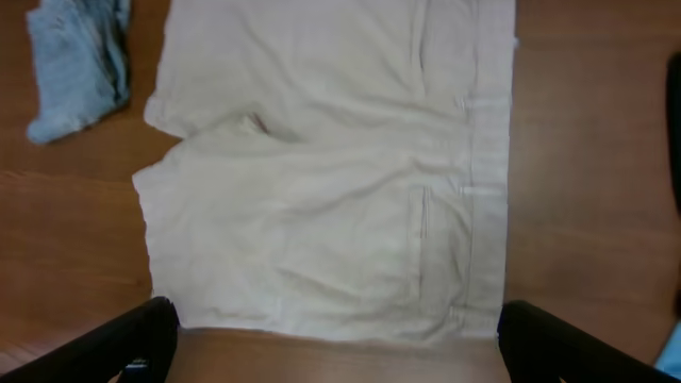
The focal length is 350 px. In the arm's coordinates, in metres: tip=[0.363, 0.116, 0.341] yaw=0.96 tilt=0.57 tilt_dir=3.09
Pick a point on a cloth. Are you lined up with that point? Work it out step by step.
Cloth: pixel (322, 200)
Spot straight below the gripper: (429, 231)
Gap right in the image ≈ -0.143 m
Gap up in the image ≈ 0.038 m
Image right, in the arm's axes = (cos(yaw), sin(yaw)) = (cos(0.96), sin(0.96)) = (0.574, 0.819)
Image up, in the arm's axes = (-sin(yaw), cos(yaw)) = (-0.819, 0.574)
Move = gap right × image right + gap up × image up = -0.143 × (0.574, 0.819) + 0.038 × (-0.819, 0.574) = (-0.113, -0.095) m
Goal = tip + move = (0.363, 0.116) + (-0.113, -0.095) = (0.250, 0.021) m
Distance to move = √((-0.113)² + (-0.095)²) = 0.148 m
Lined up (within 0.02 m)? 0.148 ≥ 0.02, so no
